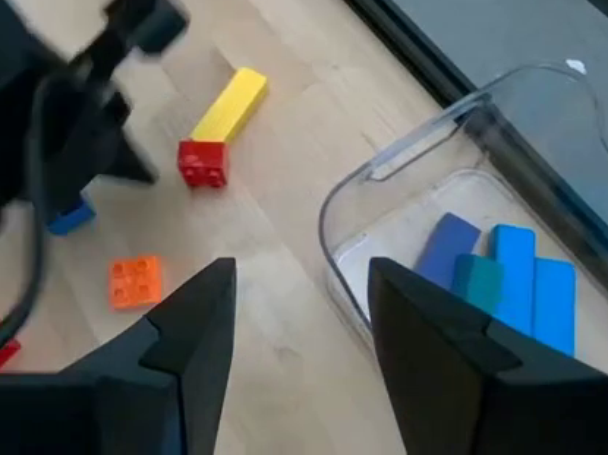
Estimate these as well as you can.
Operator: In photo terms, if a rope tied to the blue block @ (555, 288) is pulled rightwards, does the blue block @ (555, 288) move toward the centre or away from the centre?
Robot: away from the centre
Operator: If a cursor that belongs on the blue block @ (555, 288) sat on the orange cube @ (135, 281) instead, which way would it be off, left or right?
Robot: left
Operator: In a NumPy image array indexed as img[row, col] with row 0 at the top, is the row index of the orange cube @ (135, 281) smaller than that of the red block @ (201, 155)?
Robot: no
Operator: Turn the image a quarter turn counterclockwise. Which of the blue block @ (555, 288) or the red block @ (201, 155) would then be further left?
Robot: the red block
